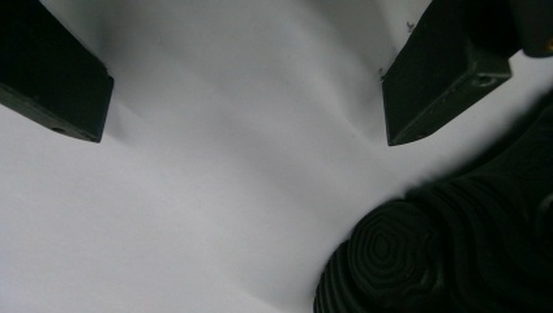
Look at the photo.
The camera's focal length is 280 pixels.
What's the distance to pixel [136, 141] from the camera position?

11.4 centimeters

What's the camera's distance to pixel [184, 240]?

13.4 centimeters

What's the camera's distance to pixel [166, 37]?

10.1 centimeters

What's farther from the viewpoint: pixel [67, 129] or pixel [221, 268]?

pixel [221, 268]

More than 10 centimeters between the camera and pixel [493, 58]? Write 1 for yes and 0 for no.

0

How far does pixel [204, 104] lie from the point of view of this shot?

11.0 centimeters

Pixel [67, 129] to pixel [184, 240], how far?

7.7 centimeters

